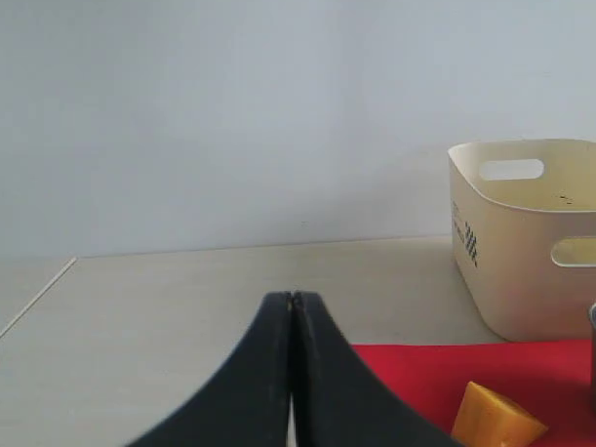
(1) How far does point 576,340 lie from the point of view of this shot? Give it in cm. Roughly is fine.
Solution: About 46cm.
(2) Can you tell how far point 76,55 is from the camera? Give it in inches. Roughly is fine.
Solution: Approximately 24in.
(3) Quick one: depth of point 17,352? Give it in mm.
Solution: About 523mm.
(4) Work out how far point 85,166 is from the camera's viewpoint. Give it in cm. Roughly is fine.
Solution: Point 85,166 sits about 68cm away.
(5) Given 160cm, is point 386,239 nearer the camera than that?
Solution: Yes.
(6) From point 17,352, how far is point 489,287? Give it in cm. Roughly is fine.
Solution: I get 49cm.
